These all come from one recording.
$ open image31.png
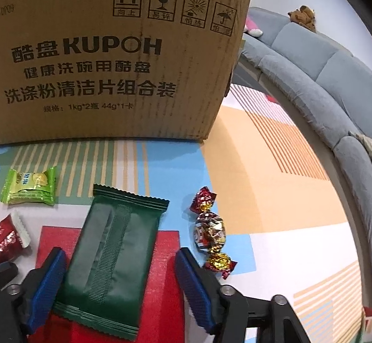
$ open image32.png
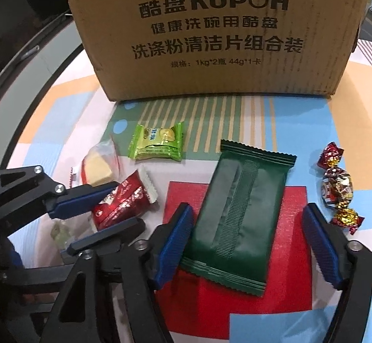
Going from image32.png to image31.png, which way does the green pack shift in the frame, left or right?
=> Left.
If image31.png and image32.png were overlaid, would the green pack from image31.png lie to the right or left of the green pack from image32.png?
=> Left.
